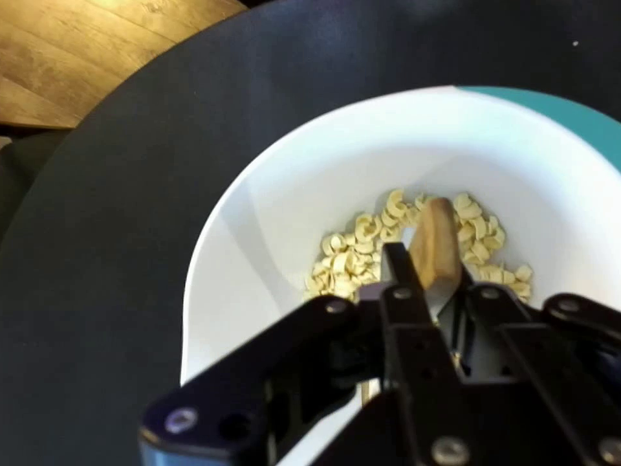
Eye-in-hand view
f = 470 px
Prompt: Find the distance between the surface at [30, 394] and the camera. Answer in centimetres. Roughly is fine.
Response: I'd say 58 cm.

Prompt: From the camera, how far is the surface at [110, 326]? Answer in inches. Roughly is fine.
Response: It's roughly 21 in from the lens.

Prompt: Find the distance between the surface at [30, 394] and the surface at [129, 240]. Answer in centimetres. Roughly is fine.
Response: It comes to 24 cm.

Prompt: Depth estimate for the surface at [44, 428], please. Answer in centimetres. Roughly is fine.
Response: I'd estimate 58 cm.

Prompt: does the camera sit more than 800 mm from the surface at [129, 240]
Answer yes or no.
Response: No.

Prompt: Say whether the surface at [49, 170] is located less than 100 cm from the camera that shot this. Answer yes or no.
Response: Yes.

